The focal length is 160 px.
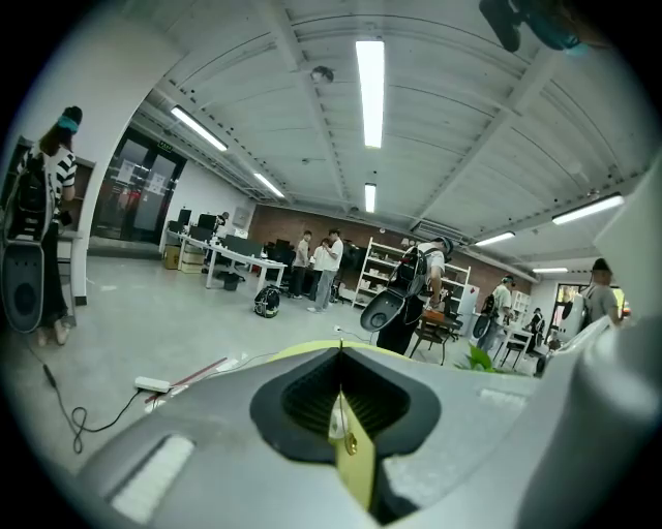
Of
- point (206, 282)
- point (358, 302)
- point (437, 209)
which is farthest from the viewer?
point (358, 302)

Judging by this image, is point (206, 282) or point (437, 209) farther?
point (437, 209)

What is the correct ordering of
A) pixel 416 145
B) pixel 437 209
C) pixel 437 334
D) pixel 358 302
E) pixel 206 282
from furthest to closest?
pixel 358 302 > pixel 437 209 > pixel 206 282 > pixel 437 334 > pixel 416 145

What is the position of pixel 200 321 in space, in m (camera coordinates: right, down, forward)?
(-1.496, 0.618, 1.380)

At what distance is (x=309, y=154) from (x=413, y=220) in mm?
3075

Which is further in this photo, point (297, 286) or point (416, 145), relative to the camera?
point (297, 286)

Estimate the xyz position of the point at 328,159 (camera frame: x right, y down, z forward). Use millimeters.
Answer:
(-93, -1864, 2394)

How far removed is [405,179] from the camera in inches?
99.38

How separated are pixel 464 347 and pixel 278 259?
4696 millimetres

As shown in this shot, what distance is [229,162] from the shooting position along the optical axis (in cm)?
300.0

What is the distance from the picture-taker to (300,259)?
11.394 ft

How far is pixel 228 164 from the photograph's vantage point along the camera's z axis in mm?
3041

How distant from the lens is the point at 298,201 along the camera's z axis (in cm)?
478.9

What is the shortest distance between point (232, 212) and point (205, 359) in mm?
4902

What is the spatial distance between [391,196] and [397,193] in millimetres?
216

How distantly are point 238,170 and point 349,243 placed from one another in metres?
3.667

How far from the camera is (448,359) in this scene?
204.0cm

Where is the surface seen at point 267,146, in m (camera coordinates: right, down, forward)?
(-1.316, -2.399, 2.503)

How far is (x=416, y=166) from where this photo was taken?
2103 mm

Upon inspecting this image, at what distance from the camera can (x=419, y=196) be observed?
9.577ft

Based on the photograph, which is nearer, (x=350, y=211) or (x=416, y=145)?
(x=416, y=145)

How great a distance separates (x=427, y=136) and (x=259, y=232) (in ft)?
16.626

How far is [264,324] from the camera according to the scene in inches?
74.90
